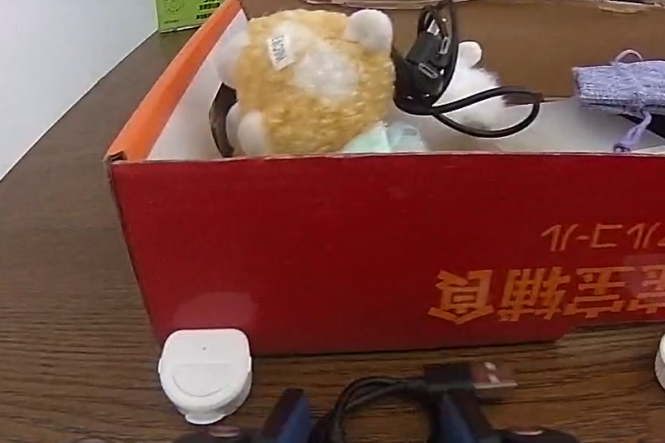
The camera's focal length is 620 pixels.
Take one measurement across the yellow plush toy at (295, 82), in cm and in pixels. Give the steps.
True span ≈ 5.7 cm
Opposite edges: (225, 82), (393, 82)
Apparent span = 393 − 225 = 168 px
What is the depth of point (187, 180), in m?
0.152
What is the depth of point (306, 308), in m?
0.180
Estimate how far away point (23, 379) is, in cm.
18.4
